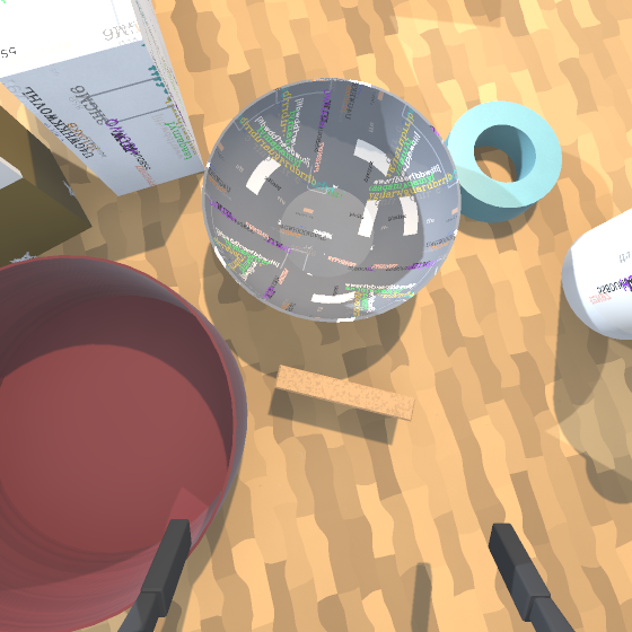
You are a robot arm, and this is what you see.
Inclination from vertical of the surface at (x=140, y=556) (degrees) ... 8
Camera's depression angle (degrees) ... 81
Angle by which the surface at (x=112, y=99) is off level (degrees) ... 90
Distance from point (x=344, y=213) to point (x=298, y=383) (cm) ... 9
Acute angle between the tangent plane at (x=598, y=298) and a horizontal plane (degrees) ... 90
